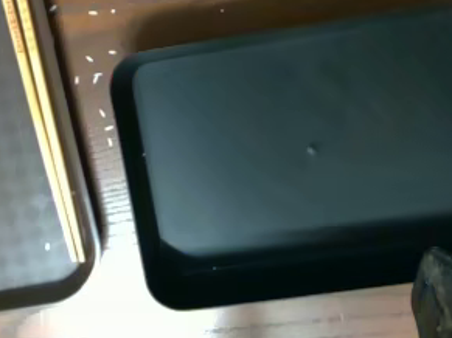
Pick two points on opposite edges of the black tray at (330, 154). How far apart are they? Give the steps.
Real size ≈ 19.1 cm
Edges: (313, 27), (356, 288)
Size in pixels = √((356 - 313)² + (288 - 27)²) = 265 px
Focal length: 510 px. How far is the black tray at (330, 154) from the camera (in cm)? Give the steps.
Depth = focal length × real size / size in pixels = 510 × 19.1 / 265 = 36.8 cm
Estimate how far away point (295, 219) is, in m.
0.379
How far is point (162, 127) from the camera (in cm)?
37.7
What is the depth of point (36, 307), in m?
0.408
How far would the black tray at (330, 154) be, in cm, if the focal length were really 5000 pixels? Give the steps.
Depth = focal length × real size / size in pixels = 5000 × 19.1 / 265 = 360.4 cm
